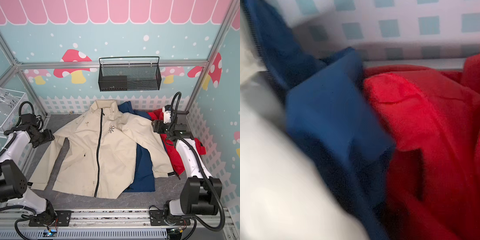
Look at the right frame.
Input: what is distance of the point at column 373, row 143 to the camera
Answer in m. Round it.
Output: Approximately 0.18 meters.
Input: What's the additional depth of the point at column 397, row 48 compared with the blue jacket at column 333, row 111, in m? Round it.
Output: Approximately 0.31 meters.
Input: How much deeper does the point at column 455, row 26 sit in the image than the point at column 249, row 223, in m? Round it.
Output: Approximately 0.27 meters.
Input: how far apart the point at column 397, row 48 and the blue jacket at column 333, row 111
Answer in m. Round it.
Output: Approximately 0.34 meters.
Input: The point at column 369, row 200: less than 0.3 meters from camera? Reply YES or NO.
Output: YES.
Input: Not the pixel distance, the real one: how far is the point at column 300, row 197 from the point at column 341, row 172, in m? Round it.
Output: Approximately 0.03 meters.
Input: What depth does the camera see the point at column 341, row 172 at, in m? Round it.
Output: Approximately 0.17 meters.
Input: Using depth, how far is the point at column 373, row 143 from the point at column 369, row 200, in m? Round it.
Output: Approximately 0.04 meters.
